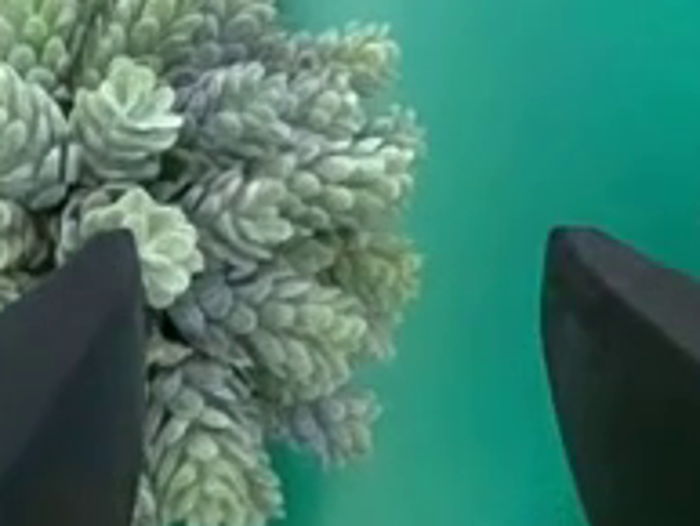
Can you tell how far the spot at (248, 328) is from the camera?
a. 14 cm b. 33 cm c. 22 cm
c
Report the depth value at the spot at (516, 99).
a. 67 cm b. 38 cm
b
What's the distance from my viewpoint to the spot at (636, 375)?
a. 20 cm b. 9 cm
b
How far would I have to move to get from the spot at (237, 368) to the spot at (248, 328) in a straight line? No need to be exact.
1 cm
